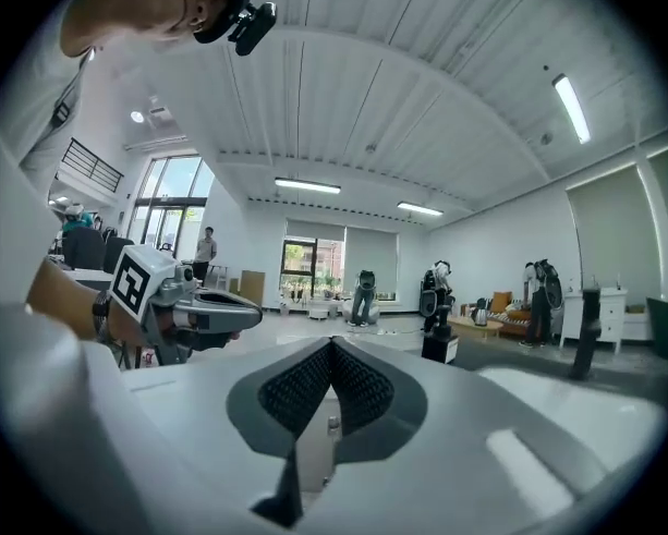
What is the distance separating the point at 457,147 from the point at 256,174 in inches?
141.15

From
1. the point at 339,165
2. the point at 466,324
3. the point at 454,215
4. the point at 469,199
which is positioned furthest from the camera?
the point at 454,215

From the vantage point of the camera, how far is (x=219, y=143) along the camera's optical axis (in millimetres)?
1925

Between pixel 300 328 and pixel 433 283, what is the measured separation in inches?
102.57

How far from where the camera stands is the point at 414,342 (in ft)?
7.994

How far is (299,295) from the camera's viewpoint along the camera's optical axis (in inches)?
174.41

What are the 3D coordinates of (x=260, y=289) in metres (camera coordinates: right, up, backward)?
(-1.864, -0.570, -4.022)

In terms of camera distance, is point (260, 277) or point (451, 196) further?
point (260, 277)

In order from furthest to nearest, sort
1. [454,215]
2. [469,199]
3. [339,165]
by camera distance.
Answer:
[454,215]
[469,199]
[339,165]

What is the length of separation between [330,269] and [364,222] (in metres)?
1.709

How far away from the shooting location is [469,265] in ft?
11.464

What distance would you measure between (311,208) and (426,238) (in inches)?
152.83

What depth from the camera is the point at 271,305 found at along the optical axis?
4.091m

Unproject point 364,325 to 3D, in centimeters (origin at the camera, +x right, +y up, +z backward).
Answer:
(64.9, -123.8, -342.1)

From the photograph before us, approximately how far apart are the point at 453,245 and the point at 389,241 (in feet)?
6.201

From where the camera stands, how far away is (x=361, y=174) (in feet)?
8.549

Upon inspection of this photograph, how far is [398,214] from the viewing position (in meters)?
4.429

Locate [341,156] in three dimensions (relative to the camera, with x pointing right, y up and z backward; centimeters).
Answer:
(12.4, 178.6, -233.5)

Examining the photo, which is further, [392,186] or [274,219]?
[274,219]

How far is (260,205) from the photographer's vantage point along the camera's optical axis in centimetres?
418.4

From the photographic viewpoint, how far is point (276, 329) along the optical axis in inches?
109.61

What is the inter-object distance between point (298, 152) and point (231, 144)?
111.1cm
